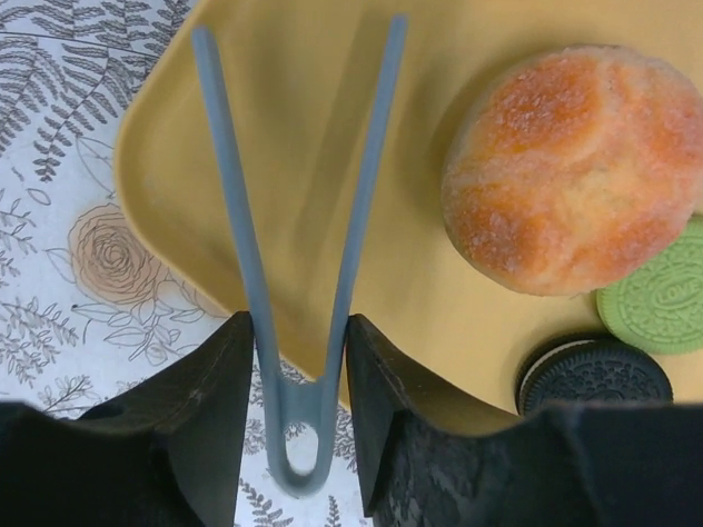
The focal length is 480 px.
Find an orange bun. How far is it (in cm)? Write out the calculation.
Location: (580, 162)
Opposite edges: (473, 109), (681, 231)
Size in the image = sqrt((681 - 473)^2 + (231 - 109)^2) = 241 px
True size: about 6.2 cm
Depth = focal length * true size / size in the image = 480 * 6.2 / 241 = 12.3 cm
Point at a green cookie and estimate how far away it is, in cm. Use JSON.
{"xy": [679, 304], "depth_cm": 14.8}
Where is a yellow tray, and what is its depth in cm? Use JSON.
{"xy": [302, 40], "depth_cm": 14.7}
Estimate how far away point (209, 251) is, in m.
0.170
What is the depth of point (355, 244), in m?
0.161
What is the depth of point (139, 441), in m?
0.048
